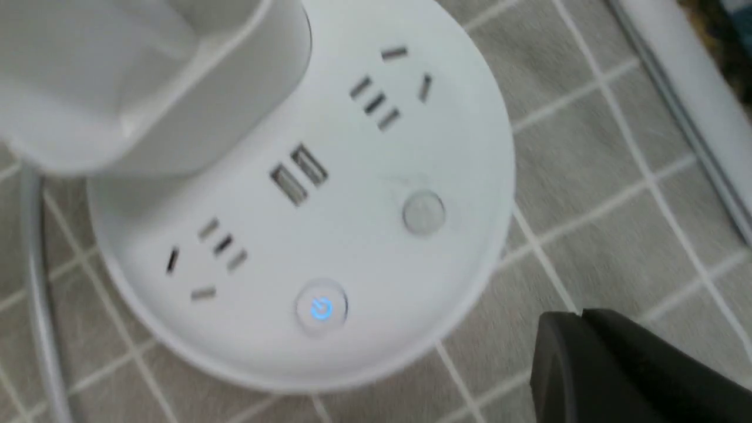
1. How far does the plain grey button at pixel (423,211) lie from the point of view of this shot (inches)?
6.4 inches
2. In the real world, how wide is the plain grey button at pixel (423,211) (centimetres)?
1.3 centimetres
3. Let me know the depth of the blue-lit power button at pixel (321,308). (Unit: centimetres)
16.2 centimetres
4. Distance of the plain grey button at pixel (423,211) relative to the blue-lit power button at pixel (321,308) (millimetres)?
43 millimetres
